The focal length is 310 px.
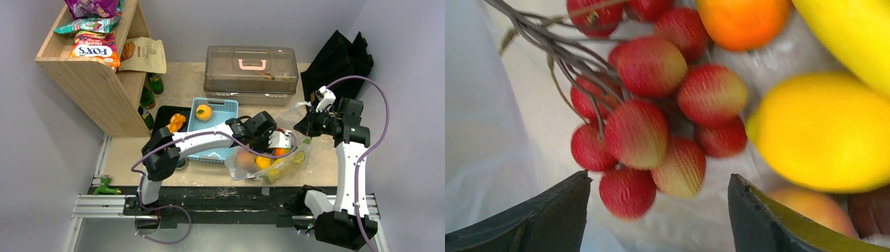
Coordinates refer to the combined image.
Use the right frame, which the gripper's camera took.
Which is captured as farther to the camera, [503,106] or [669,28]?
[503,106]

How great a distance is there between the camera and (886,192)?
163 mm

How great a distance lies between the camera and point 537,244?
0.09 m

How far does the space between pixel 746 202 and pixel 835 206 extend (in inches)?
3.83

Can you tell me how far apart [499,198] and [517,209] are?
0.28 metres

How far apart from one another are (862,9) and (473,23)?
0.33m

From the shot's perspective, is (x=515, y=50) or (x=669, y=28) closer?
(x=669, y=28)

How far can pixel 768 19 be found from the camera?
16.8 cm

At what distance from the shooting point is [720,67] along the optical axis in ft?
0.62

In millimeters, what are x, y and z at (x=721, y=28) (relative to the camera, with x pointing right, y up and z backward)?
(31, 56, -176)

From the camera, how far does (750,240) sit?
104 mm

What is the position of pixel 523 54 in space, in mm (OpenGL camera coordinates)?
(-135, 67, -292)

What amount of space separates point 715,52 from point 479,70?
244 mm

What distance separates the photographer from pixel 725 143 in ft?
0.65

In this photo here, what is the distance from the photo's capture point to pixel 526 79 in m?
0.30

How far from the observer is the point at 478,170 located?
1.082ft

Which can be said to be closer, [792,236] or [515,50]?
[792,236]
